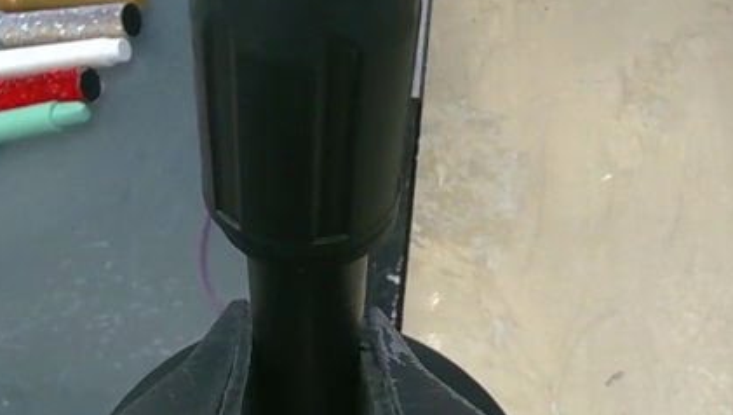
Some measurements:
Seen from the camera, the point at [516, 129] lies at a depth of 0.598 meters.
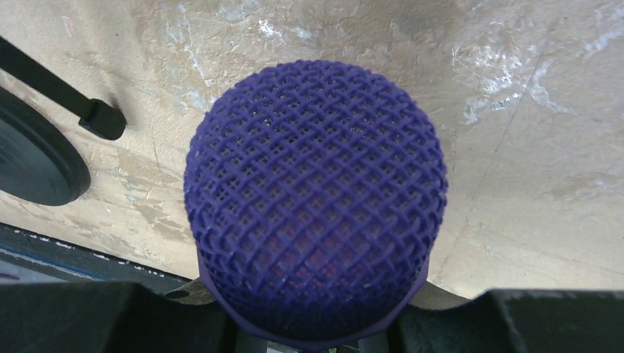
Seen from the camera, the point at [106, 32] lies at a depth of 0.135 meters.
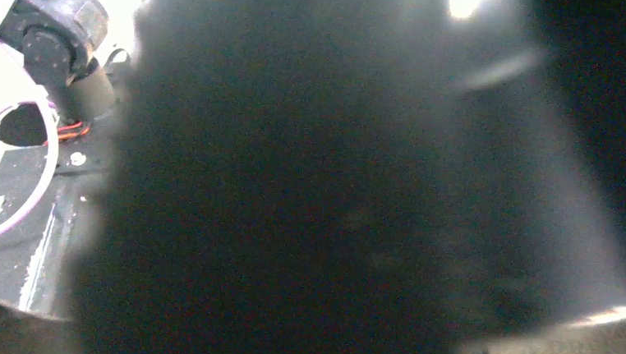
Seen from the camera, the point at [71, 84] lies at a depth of 0.393 meters.
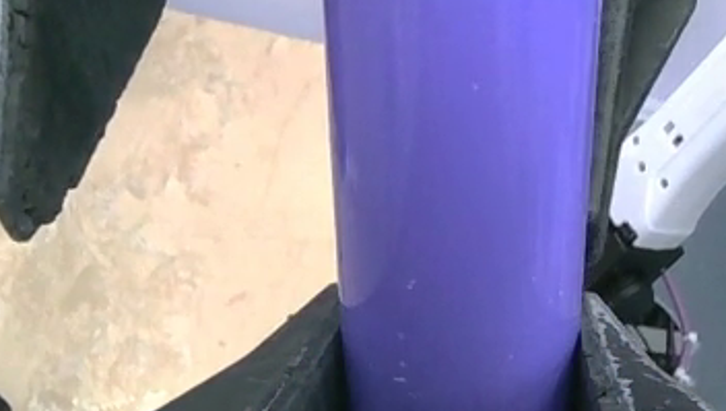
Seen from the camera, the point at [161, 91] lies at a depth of 0.736 meters.
